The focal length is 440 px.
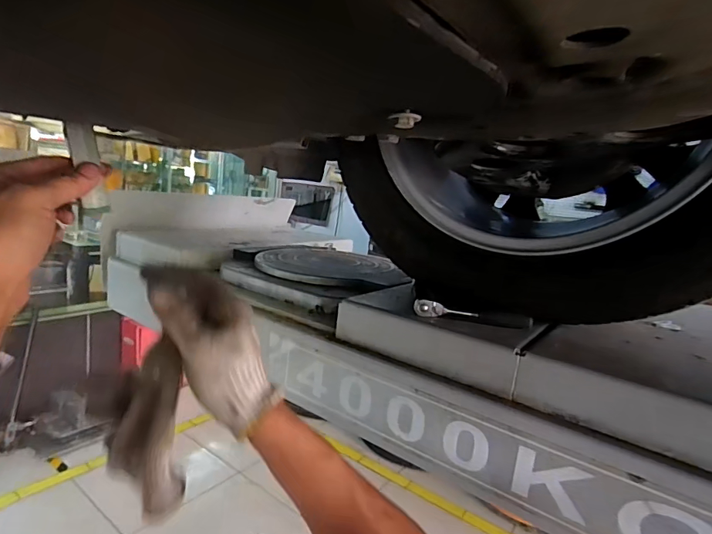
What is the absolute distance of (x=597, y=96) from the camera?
18.1cm

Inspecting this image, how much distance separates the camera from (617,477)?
1.384ft

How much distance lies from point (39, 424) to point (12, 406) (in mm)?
151

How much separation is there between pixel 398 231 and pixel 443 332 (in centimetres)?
18.7

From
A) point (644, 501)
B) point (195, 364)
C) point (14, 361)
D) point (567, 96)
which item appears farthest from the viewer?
point (14, 361)

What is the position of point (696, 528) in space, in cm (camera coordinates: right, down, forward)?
(29.5, 22.8, 40.0)

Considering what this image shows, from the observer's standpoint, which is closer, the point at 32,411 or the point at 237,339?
the point at 237,339

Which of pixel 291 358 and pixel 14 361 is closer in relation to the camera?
pixel 291 358

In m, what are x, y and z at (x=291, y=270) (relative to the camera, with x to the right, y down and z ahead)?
(-0.122, 0.007, 0.809)

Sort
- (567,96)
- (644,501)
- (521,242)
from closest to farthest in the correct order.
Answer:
(567,96), (644,501), (521,242)

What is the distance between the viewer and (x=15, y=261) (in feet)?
0.889

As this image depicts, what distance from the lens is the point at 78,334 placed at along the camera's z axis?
7.273 ft

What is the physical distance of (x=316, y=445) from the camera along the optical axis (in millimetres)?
357

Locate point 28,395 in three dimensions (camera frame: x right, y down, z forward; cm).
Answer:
(-161.2, 63.2, 205.9)

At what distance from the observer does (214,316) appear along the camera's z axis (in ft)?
1.148

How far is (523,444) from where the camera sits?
1.543ft

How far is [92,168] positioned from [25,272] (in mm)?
98

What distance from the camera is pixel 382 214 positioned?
68.9cm

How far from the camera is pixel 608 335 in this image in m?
0.552

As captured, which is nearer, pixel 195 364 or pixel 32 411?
pixel 195 364

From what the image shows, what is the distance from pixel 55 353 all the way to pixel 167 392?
2291mm

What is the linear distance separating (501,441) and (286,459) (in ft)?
0.829
